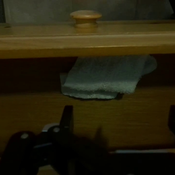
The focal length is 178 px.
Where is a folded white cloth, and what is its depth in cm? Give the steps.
Pixel: (104, 75)
Edge pixels: (60, 79), (142, 76)
Size in the image = sqrt((142 - 60)^2 + (79 - 76)^2) = 82 px
Physical size: about 15.0 cm
Depth = focal length * physical size / size in the image = 178 * 15.0 / 82 = 32.6 cm
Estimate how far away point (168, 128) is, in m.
0.429
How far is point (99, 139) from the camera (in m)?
0.434
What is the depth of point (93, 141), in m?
0.435
